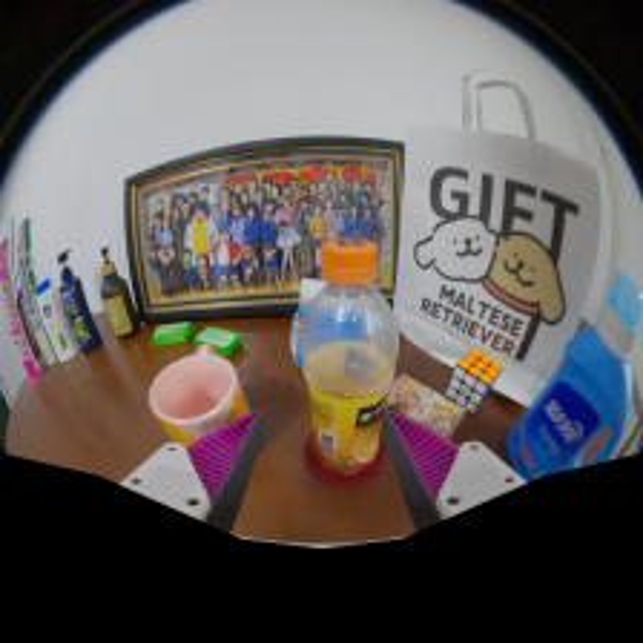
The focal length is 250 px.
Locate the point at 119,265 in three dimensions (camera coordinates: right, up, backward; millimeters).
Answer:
(-571, 153, -510)

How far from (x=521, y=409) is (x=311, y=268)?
0.447 meters

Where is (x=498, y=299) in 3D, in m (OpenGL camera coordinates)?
(0.225, 0.026, -0.264)

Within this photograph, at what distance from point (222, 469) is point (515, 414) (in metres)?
0.360

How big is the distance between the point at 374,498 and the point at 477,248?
1.027ft

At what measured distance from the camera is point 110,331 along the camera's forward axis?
0.470 meters

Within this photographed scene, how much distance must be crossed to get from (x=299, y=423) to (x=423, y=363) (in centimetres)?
21.3

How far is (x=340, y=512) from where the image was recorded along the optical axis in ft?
0.603

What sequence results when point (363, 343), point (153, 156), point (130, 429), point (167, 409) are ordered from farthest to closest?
point (153, 156), point (130, 429), point (167, 409), point (363, 343)

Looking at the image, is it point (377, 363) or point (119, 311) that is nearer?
point (377, 363)

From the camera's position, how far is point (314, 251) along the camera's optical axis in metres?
0.471

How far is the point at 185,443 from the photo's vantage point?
0.182 meters

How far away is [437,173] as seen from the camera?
0.897 feet

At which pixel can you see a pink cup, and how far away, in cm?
(199, 394), 25.1 cm

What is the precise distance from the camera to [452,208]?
0.911 ft

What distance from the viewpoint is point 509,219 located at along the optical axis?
8.57 inches

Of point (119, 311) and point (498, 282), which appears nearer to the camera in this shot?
point (498, 282)

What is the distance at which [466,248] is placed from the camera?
0.281 metres

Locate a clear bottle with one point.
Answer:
[348,383]
